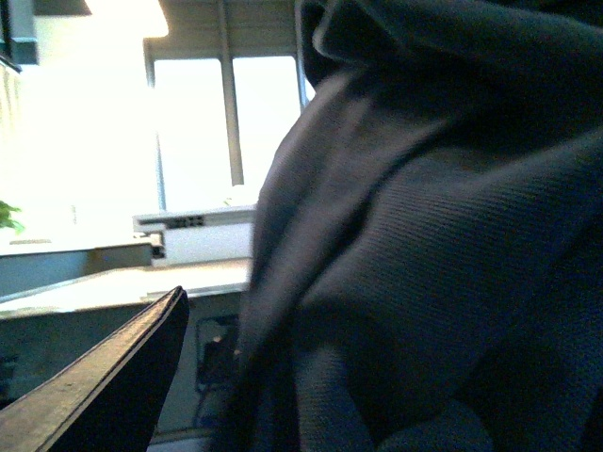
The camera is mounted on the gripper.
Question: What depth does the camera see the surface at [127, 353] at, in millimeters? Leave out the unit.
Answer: 72

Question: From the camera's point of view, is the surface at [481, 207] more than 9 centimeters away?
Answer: no

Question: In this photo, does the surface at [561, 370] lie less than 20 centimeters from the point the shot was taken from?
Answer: yes

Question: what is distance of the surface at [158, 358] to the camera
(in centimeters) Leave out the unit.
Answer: 8.4

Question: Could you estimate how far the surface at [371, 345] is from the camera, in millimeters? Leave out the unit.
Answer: 68

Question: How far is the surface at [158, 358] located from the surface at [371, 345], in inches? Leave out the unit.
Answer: 1.9

